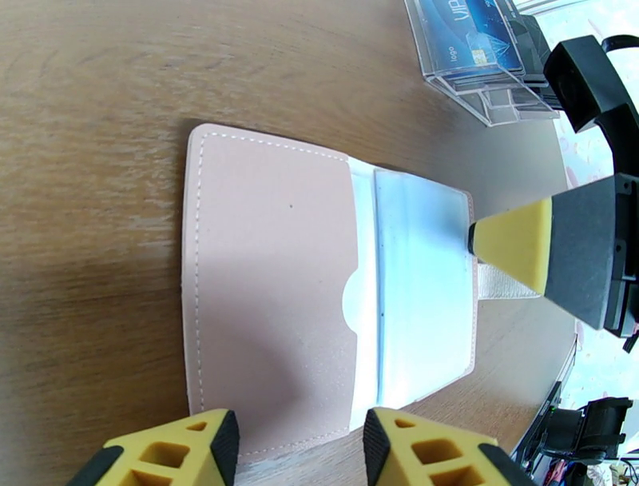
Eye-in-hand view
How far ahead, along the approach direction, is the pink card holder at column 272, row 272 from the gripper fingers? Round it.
Roughly 3 centimetres.
